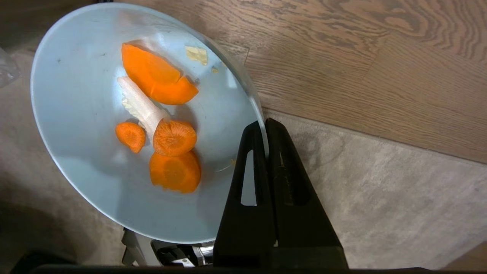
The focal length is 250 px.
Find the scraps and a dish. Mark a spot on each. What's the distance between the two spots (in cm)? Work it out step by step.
Scraps: at (167, 126), depth ≈ 13.9 cm
Dish: at (87, 152), depth ≈ 13.9 cm
Offset in the image plane ≈ 4.8 cm
Depth offset = 13.9 − 13.9 = 0.0 cm
Distance = √(offset in the image plane² + depth offset²) = √(4.8² + 0.0²) = 4.8 cm
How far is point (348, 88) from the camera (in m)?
0.647
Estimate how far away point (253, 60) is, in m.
0.597
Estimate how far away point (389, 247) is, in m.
1.126
